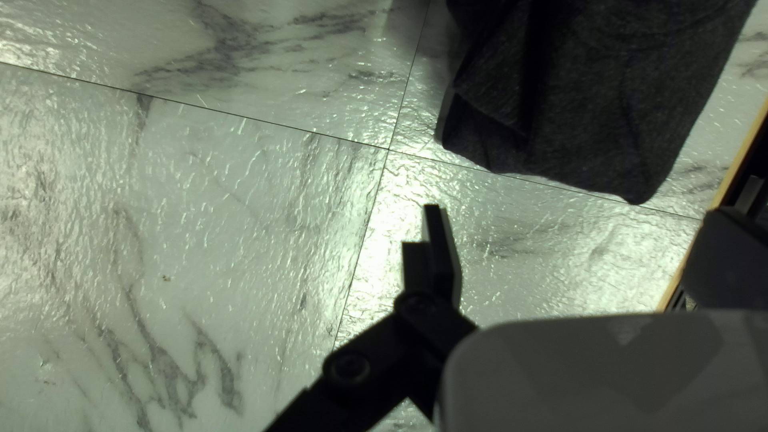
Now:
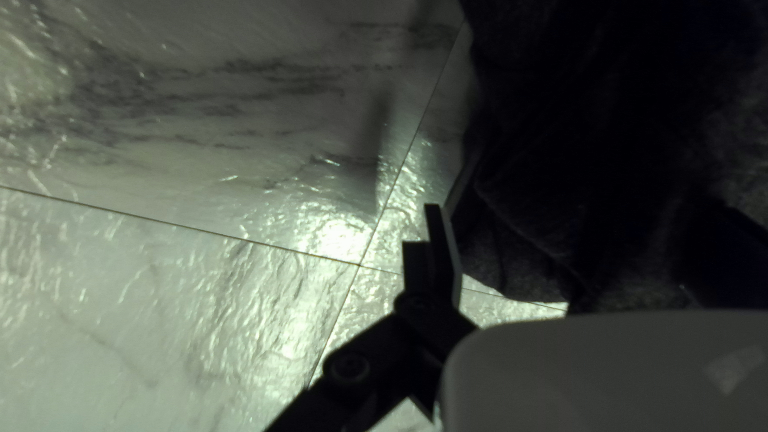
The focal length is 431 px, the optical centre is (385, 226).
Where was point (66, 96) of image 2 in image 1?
[212, 47]
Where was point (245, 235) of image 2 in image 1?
[314, 129]
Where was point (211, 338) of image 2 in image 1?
[300, 200]
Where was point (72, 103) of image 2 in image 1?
[215, 51]
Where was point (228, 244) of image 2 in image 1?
[304, 135]
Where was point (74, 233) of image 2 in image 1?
[220, 130]
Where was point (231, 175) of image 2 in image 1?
[302, 89]
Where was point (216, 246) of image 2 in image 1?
[297, 137]
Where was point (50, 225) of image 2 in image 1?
[208, 125]
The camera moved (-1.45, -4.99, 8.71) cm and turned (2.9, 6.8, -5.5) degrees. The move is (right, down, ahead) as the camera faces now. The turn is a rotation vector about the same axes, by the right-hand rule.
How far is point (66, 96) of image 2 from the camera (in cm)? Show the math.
Same point in image 1: (212, 47)
Lens distortion: small
Corrected for the turn = (212, 47) rotated by (-2.9, -6.8, 5.5) degrees = (172, 45)
Parallax in x = 172 - 66 = 106 px
Pixels from centre = 172 - 385 = -213 px
Depth = (focal length × move right - pixels from centre × move ahead) / parallax = (431 × (-1.45) - (-213) × 8.71) / 106 = (-624.95 - (-1855.23)) / 106 = 1230.28 / 106 = 11.6 cm
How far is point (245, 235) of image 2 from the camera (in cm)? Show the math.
Same point in image 1: (314, 129)
Lens distortion: small
Corrected for the turn = (314, 129) rotated by (-2.9, -6.8, 5.5) degrees = (270, 141)
Parallax in y = 141 - 235 = -94 px
Pixels from centre = 141 - 226 = -85 px
Depth = (focal length × move down - pixels from centre × move ahead) / parallax = (431 × (-4.99) - (-85) × 8.71) / (-94) = (-2150.69 - (-740.35)) / (-94) = -1410.34 / (-94) = 15.0 cm
